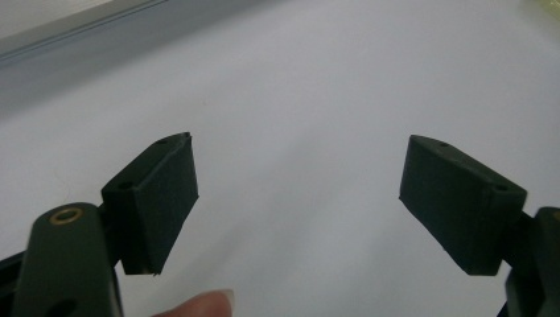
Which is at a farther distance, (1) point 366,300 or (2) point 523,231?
(1) point 366,300

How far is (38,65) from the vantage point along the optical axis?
7.28 inches

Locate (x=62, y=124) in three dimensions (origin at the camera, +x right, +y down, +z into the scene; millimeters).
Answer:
(-130, -20, 170)

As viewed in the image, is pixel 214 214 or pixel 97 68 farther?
pixel 97 68

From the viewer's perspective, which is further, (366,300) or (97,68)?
(97,68)

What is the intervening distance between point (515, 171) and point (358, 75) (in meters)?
0.131

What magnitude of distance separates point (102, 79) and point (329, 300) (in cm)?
19.4

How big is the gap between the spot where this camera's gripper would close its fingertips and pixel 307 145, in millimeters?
82

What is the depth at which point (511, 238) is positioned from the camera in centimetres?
7.3

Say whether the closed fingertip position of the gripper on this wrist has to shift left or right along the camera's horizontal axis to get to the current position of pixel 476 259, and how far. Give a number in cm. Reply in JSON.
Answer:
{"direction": "right", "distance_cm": 4.9}

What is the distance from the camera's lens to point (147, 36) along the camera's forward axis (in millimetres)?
209

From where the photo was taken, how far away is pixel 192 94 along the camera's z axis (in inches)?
7.60

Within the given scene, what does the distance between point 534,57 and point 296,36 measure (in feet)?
0.731

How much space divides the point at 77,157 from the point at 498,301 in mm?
252

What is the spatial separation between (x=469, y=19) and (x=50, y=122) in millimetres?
355

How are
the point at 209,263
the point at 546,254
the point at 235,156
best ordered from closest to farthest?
the point at 546,254 → the point at 209,263 → the point at 235,156

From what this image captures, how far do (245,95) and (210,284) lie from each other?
12.1cm

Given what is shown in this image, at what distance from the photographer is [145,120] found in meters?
0.179

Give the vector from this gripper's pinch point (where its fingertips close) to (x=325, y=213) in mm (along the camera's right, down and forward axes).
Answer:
(22, 37, 62)

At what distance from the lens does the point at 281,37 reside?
0.229m

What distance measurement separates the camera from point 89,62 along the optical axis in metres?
0.192

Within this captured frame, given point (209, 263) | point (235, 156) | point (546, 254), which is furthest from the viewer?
point (235, 156)

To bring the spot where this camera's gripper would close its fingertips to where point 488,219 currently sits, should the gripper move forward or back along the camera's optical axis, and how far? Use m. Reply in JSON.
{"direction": "back", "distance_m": 0.035}

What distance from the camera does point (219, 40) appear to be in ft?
0.716

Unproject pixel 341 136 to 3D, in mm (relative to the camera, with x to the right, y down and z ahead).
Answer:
(42, -15, 195)

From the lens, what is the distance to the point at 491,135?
0.215 metres

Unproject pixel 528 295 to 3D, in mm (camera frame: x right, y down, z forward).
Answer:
(55, 30, 63)
